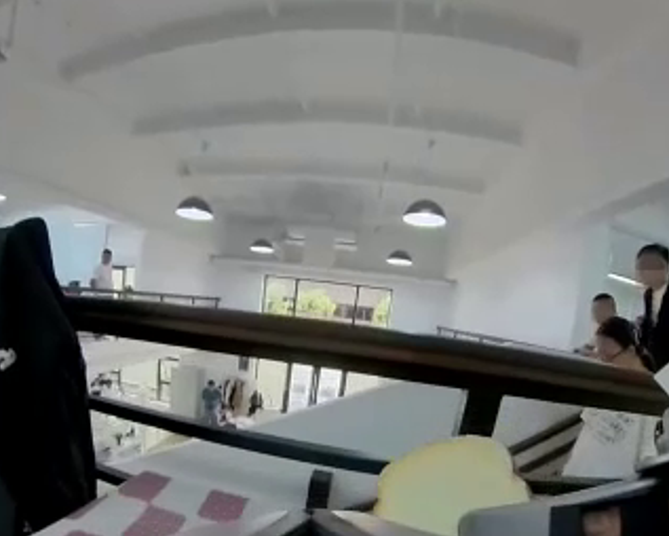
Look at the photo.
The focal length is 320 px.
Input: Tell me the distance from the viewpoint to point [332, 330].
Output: It's about 0.47m away.
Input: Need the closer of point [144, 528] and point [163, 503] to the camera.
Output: Point [144, 528] sits closer.
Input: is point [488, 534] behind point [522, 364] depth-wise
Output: no
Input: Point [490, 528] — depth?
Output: Looks like 0.10m.
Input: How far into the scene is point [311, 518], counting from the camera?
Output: About 0.08m from the camera.
